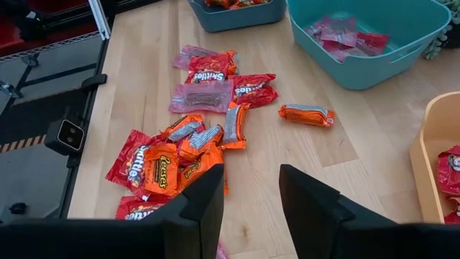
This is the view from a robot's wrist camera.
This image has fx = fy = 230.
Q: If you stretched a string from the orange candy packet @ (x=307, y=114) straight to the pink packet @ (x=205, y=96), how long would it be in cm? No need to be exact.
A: about 17 centimetres
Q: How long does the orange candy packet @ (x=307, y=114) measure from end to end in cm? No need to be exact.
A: about 8 centimetres
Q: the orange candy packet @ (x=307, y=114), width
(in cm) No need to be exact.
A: about 3 centimetres
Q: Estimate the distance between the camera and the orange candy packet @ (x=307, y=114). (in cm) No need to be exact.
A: about 32 centimetres
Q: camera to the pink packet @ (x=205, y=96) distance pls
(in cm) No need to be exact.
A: about 40 centimetres
